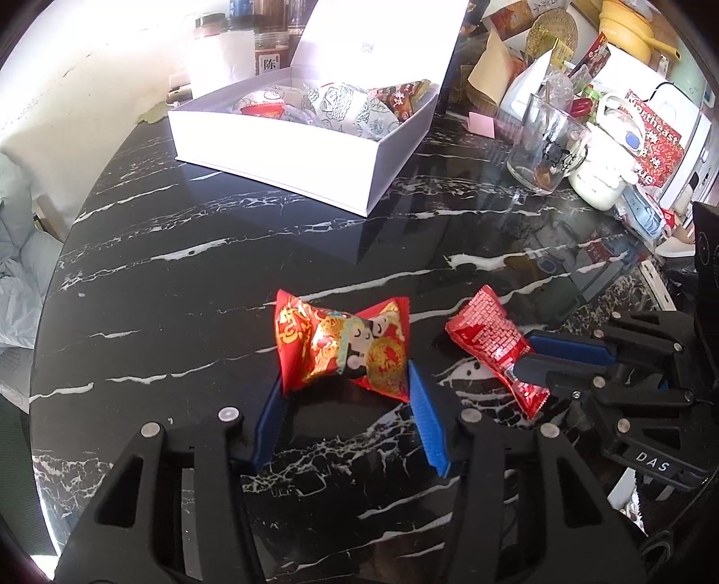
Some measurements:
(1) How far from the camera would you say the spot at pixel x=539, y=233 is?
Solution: 0.220 metres
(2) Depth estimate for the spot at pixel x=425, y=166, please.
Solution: 0.257 metres
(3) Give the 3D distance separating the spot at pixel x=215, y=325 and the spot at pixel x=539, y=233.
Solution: 0.281 metres
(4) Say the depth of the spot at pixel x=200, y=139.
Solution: 0.202 metres
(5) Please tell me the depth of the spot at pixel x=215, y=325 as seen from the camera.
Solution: 0.137 metres
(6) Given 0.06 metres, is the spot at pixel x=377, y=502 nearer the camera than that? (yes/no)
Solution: No
